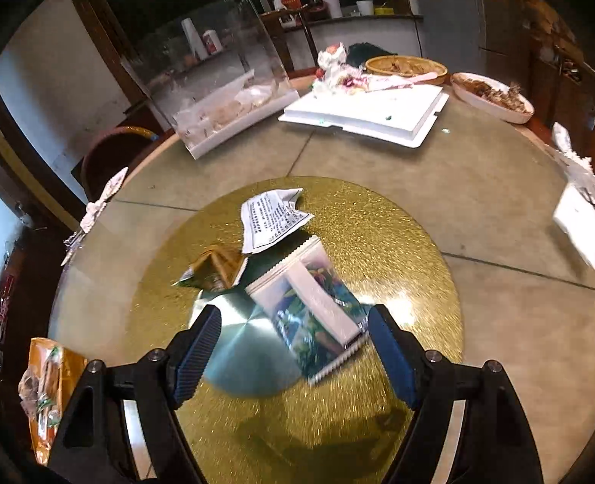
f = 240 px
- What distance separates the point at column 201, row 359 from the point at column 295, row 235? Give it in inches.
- 5.5 in.
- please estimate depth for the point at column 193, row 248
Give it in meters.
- 0.235 m.
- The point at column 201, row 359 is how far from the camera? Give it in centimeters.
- 8.3 cm.
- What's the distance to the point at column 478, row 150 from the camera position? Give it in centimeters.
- 23.0 cm.
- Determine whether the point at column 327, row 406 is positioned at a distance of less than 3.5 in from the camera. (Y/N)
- N.
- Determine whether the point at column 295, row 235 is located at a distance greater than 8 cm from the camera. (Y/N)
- Y.
